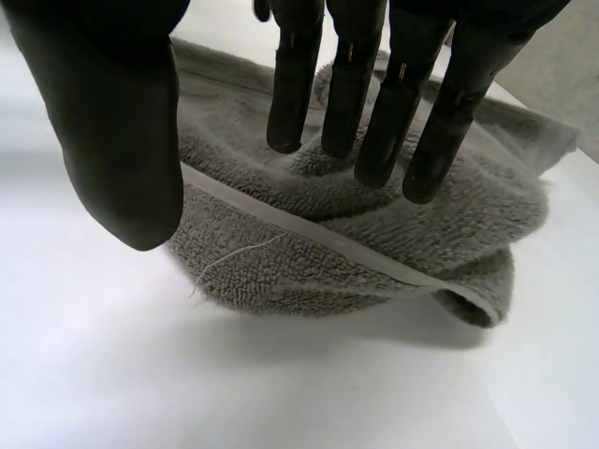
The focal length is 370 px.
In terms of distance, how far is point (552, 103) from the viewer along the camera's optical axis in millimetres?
684

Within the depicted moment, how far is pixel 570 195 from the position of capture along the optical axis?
1.586 feet

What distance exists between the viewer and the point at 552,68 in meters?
0.684

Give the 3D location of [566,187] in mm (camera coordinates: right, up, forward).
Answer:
(371, 47, 501)

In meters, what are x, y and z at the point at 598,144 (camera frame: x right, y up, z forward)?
(0.513, 0.131, 0.619)

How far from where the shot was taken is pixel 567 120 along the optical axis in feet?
2.165

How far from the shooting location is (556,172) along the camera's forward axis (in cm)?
53.1

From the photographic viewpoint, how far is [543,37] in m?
0.700

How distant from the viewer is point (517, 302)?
0.923 feet

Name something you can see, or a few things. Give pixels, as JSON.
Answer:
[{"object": "rolled-over towel", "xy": [374, 235]}, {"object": "loose thread", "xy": [236, 252]}]

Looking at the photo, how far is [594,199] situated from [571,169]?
7.7 centimetres

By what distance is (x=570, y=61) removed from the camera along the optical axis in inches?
25.92
